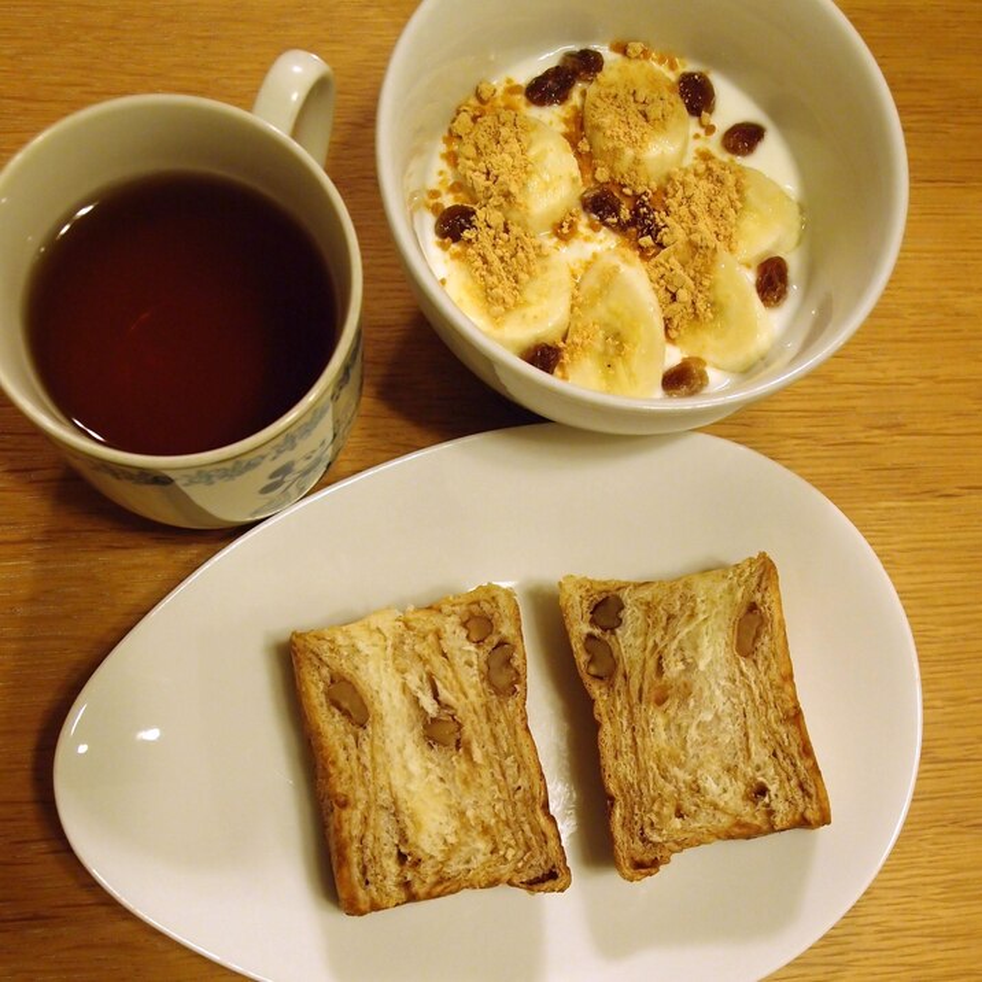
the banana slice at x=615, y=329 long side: 0.035 m
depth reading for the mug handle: 0.349 m
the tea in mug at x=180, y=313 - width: 0.074 m
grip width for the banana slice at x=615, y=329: 0.023 m
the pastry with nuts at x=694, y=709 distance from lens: 0.393 m
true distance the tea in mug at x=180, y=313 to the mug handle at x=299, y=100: 0.060 m
